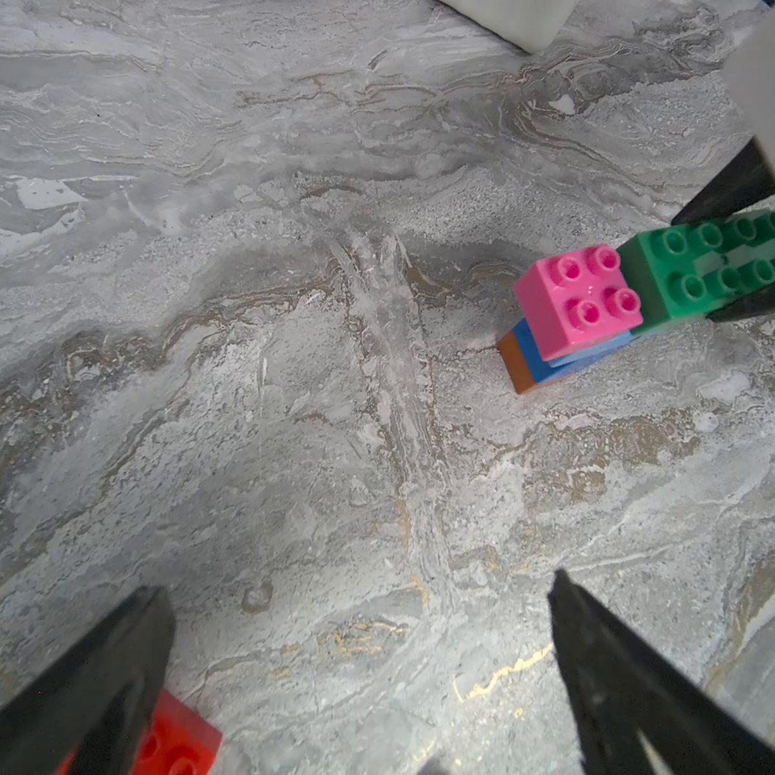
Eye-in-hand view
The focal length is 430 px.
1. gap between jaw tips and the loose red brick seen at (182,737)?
The gap is 123 millimeters.
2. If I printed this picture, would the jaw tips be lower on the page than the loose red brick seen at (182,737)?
No.
